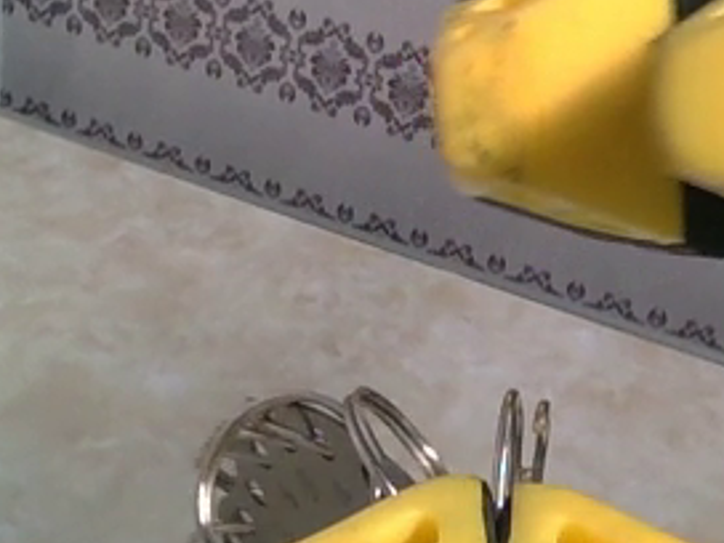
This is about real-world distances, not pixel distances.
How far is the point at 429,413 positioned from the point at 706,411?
160 millimetres

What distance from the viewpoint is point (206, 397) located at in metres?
0.532

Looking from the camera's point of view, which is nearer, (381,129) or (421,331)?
(421,331)

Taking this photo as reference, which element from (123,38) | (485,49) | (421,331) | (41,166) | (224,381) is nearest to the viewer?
(485,49)

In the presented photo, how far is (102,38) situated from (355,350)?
14.41 inches

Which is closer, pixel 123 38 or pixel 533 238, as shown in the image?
pixel 533 238

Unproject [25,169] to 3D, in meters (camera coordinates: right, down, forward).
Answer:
(-0.214, -0.067, 0.698)

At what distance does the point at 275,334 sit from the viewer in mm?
583

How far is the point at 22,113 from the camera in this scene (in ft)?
2.826

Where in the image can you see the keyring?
[515,443]

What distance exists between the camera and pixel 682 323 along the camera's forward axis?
70.9 cm

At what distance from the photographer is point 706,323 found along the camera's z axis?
0.702 m

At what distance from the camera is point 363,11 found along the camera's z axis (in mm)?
709

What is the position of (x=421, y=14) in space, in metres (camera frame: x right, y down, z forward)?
(0.040, -0.172, 0.692)

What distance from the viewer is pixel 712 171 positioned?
0.379 ft

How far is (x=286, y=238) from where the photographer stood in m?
0.671

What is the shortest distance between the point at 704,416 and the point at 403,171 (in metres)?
0.283

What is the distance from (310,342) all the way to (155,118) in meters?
0.308
